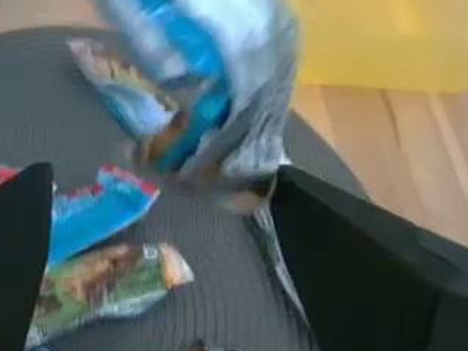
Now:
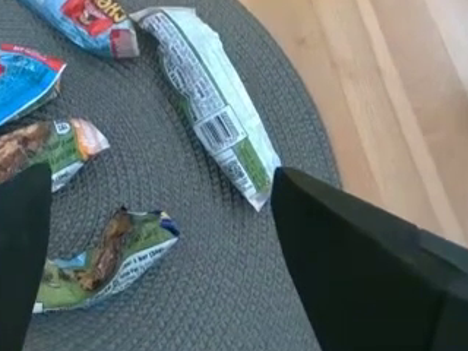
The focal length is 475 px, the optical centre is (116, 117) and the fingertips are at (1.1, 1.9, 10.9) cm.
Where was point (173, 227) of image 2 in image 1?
out of view
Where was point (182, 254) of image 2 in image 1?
out of view
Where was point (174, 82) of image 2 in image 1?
[260, 220]
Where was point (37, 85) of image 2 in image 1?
[131, 208]
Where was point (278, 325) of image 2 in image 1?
out of view
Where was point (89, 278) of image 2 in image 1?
out of view
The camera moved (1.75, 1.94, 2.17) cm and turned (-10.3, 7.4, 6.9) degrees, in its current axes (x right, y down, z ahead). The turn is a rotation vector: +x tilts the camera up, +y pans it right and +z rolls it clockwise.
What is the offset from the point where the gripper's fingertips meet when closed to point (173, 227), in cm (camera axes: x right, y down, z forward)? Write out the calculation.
Match in image 1: out of view, so can't triangulate
Depth ≈ 21.7 cm
Right of the camera = (x − centre x) × depth / focal length = (173 − 116) × 21.7 / 475 = 2.6 cm
Down from the camera = (y − centre y) × depth / focal length = (227 − 117) × 21.7 / 475 = 5.0 cm
Offset = (right, down, depth) − fingertips = (2.6, 5.0, 21.7) − (1.1, 1.9, 10.9) = (1.5, 3.1, 10.8) cm
Is that point where the fingertips would close? no
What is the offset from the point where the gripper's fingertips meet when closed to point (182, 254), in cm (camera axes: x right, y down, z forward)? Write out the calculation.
Match in image 1: out of view, so can't triangulate
Depth ≈ 24.1 cm
Right of the camera = (x − centre x) × depth / focal length = (182 − 116) × 24.1 / 475 = 3.3 cm
Down from the camera = (y − centre y) × depth / focal length = (254 − 117) × 24.1 / 475 = 7.0 cm
Offset = (right, down, depth) − fingertips = (3.3, 7.0, 24.1) − (1.1, 1.9, 10.9) = (2.2, 5.1, 13.2) cm
Is that point where the fingertips would close? no
